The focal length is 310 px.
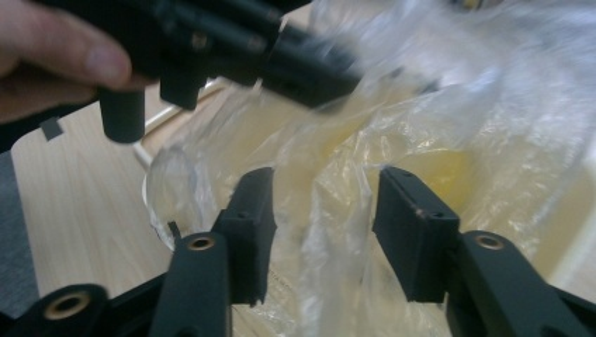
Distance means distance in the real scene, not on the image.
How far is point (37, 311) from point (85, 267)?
27.8 cm

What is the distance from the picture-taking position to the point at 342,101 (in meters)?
0.139

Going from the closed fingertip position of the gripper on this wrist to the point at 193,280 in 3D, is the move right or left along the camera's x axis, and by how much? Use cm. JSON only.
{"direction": "left", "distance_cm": 2.8}

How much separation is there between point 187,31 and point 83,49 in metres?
0.034

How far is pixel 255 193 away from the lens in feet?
0.286

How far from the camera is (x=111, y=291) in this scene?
10.27 inches

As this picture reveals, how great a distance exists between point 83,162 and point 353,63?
363 mm

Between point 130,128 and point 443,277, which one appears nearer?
point 443,277

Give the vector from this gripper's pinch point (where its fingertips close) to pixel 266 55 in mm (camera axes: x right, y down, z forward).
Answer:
(-22, -53, 13)

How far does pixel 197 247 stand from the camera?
0.067 meters

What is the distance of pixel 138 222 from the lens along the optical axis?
303 mm

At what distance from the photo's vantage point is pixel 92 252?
0.943 feet

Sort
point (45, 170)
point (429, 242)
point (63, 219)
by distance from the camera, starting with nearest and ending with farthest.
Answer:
point (429, 242)
point (63, 219)
point (45, 170)

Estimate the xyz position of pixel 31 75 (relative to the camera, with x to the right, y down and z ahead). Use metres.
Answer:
(-0.126, -0.044, 0.143)

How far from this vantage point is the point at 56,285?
0.885 feet

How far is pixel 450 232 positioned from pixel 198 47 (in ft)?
0.335

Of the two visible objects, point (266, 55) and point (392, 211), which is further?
point (266, 55)

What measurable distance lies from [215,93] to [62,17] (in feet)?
1.034

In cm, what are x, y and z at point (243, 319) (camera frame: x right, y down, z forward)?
(-4.1, 11.7, 23.5)

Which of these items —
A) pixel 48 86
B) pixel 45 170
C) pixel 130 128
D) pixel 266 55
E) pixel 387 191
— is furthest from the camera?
pixel 45 170

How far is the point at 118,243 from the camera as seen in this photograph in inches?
11.43

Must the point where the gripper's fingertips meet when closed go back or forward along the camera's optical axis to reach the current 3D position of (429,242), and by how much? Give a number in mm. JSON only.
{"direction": "back", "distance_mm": 40}

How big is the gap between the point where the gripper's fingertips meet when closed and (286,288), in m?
0.145

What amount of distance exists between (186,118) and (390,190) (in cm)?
35.1

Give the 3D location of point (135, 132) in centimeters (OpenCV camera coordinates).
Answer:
(-10.2, -2.3, 19.2)

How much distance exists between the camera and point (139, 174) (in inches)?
13.44

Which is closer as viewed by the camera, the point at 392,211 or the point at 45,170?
the point at 392,211
